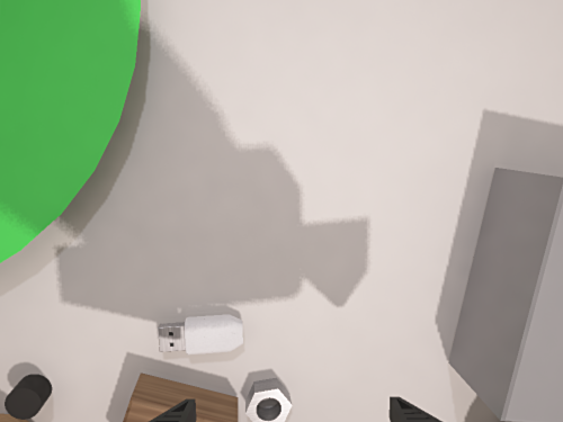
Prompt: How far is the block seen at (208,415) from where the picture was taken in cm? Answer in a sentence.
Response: I'd estimate 20.1 cm.

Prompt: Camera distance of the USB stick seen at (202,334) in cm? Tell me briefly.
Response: Depth: 20.5 cm.

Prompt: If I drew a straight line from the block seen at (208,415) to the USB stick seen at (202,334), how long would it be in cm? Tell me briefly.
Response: Straight line: 3.5 cm.

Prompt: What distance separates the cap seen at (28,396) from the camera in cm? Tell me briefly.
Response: Somewhere near 20.1 cm.

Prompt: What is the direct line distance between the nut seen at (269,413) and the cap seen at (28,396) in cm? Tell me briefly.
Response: Just about 10.8 cm.

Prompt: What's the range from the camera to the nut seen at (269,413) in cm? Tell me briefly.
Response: Looks like 22.2 cm.

